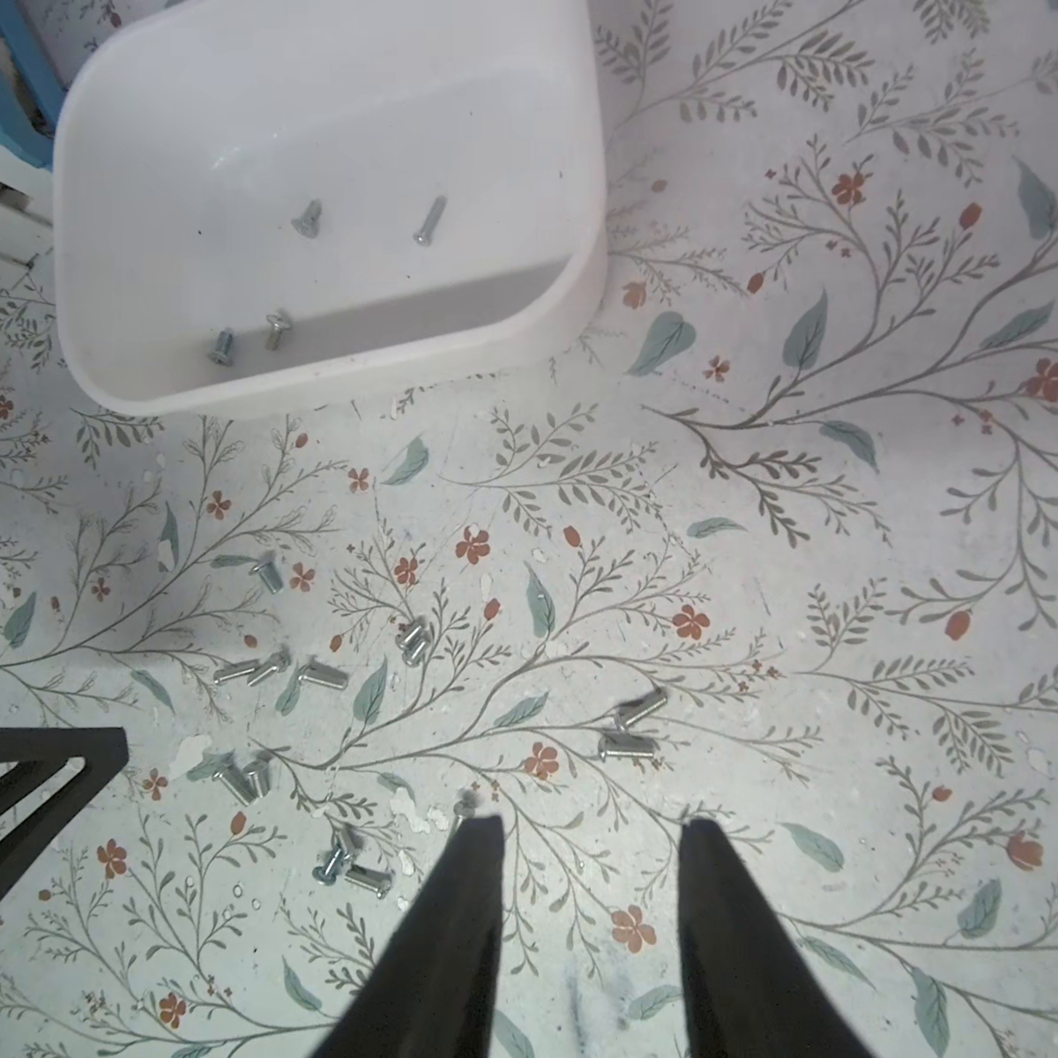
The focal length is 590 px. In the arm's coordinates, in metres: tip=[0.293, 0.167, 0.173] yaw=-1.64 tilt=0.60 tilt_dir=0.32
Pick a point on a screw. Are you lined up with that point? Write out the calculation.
Screw: pixel (374, 879)
Spot straight below the gripper: (685, 680)
Offset right in the image ≈ -0.148 m
Offset up in the image ≈ -0.095 m
Image right, in the arm's axes = (cos(yaw), sin(yaw)) = (cos(-1.64), sin(-1.64)) = (-0.069, -0.998)
Image up, in the arm's axes = (-sin(yaw), cos(yaw)) = (0.998, -0.069)
Move = offset right × image right + offset up × image up = -0.148 × (-0.069, -0.998) + (-0.095) × (0.998, -0.069) = (-0.085, 0.154) m
Goal = tip + move = (0.293, 0.167) + (-0.085, 0.154) = (0.208, 0.321) m
Distance to move = √((-0.085)² + 0.154²) = 0.176 m
Lined up (within 0.02 m)? 0.176 ≥ 0.02, so no
